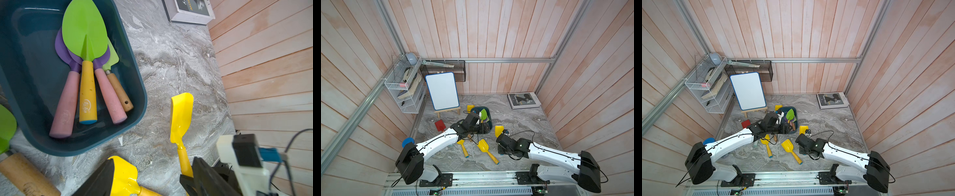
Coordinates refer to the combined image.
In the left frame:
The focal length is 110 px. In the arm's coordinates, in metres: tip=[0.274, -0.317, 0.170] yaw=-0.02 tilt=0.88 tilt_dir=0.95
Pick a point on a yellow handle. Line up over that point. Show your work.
Yellow handle: pixel (88, 94)
Going straight down, the gripper lands at: (110, 142)
Gap right in the picture ~ -0.050 m
Gap up in the picture ~ 0.076 m
Picture right, in the arm's axes = (cos(yaw), sin(yaw)) = (cos(-0.02), sin(-0.02)) = (1.000, -0.020)
Picture up, in the arm's axes = (-sin(yaw), cos(yaw)) = (0.020, 1.000)
Move = gap right * picture right + gap up * picture up = -0.050 * (1.000, -0.020) + 0.076 * (0.020, 1.000) = (-0.048, 0.077) m
Goal = tip + move = (0.274, -0.317) + (-0.048, 0.077) = (0.226, -0.240) m
Distance to move = sqrt((-0.048)**2 + 0.077**2) = 0.091 m
Lined up already (within 0.02 m)? 0.091 >= 0.02, so no
